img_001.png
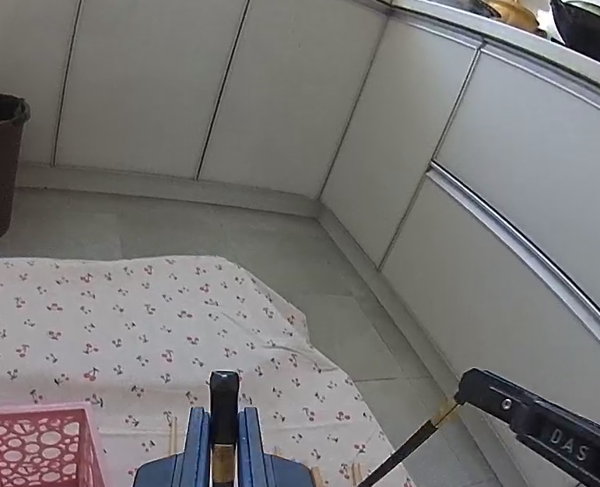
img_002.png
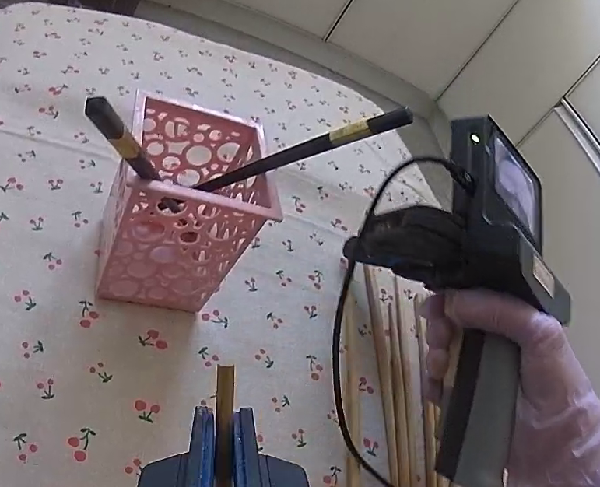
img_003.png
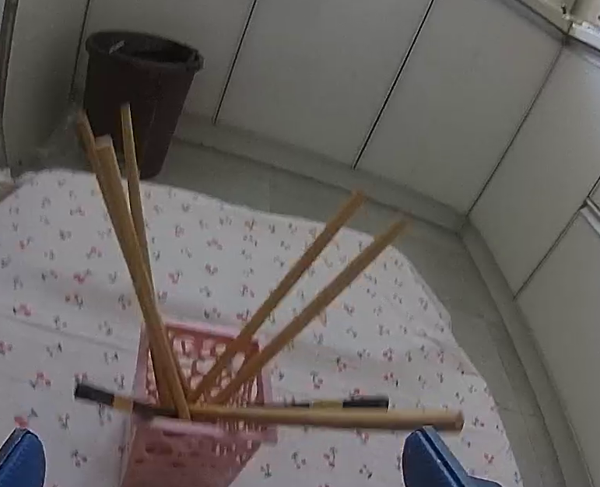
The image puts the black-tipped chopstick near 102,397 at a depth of 17 centimeters.
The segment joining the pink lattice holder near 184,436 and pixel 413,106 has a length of 117 centimeters.
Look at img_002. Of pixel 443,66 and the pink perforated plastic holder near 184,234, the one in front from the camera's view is the pink perforated plastic holder near 184,234.
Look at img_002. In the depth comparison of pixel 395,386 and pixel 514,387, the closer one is pixel 514,387.
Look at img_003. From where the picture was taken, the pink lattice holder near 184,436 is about 23 centimeters away.
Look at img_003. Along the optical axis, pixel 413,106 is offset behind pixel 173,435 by 101 centimeters.
